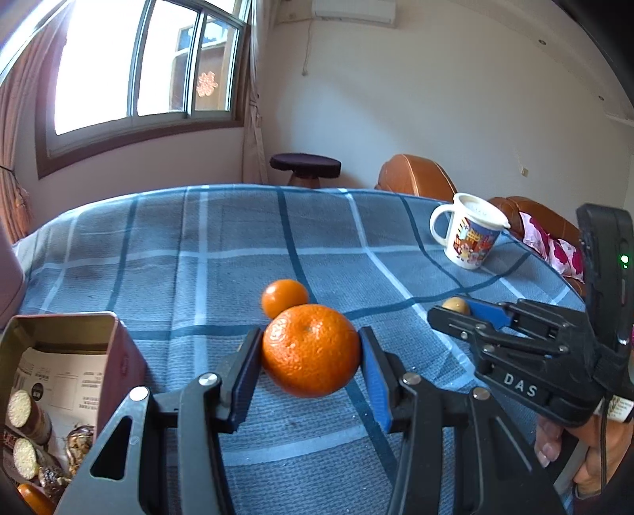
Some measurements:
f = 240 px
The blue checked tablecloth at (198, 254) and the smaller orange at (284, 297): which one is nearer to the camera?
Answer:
The smaller orange.
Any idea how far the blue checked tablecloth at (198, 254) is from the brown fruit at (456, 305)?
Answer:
25.5 cm.
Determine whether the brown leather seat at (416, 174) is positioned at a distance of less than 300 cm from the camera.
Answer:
Yep.
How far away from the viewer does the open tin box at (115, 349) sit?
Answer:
10.4 cm.
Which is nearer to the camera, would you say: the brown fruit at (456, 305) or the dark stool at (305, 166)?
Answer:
The brown fruit.
